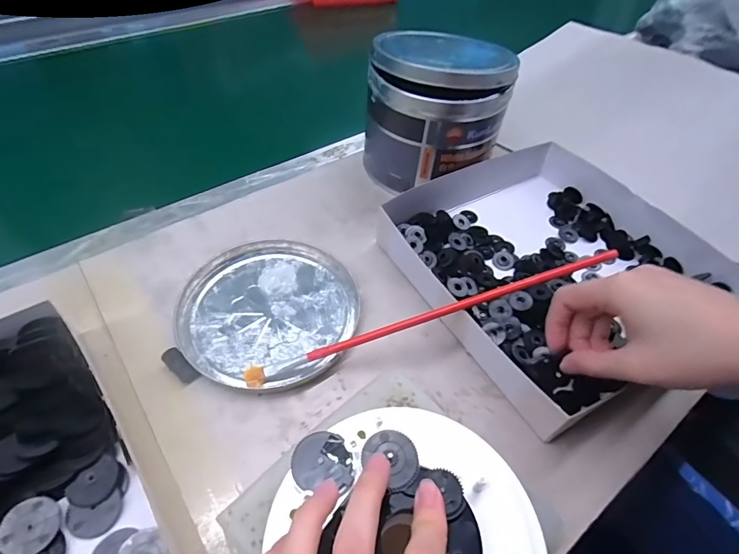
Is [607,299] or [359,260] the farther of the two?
[359,260]

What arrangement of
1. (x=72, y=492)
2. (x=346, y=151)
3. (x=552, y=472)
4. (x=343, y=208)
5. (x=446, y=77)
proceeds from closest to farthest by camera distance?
(x=72, y=492) < (x=552, y=472) < (x=446, y=77) < (x=343, y=208) < (x=346, y=151)

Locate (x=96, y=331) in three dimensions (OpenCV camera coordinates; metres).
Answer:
(-0.192, 0.038, 0.295)

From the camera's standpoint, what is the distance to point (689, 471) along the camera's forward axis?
411 millimetres

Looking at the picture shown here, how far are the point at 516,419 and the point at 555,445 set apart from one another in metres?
0.026

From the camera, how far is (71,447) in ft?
0.768

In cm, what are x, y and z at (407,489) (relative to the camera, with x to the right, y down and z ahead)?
(1.8, 9.8, 19.5)

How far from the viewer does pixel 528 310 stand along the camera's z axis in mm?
315

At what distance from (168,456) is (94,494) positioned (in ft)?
0.124

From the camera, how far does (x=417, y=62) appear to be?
33.5 centimetres

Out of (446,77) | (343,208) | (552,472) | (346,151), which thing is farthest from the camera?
(346,151)

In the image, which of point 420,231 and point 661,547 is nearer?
point 420,231

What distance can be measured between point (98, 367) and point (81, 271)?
9.3 cm

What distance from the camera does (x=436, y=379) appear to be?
0.289 m

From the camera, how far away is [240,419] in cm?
26.3

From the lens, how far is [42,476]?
22.5cm

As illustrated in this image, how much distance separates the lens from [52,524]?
0.217 metres

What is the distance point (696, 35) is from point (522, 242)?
0.441 m

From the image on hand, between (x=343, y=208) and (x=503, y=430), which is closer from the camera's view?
(x=503, y=430)

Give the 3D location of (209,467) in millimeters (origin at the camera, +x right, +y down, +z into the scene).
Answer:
(-93, 111, 245)

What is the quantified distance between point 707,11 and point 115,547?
936mm

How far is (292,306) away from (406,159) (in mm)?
168

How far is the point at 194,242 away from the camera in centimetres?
35.6
